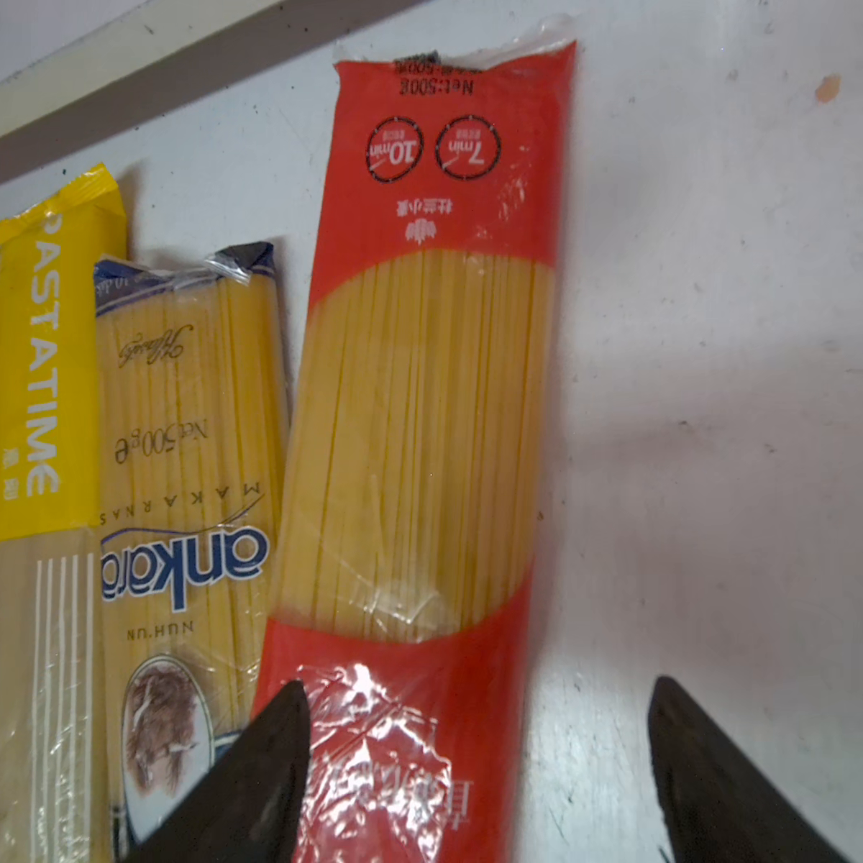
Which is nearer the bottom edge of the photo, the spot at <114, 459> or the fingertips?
The fingertips
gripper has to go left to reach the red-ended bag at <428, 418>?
Yes
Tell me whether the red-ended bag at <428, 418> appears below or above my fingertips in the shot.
Above
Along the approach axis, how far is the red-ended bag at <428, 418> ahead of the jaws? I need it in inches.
2.8 in
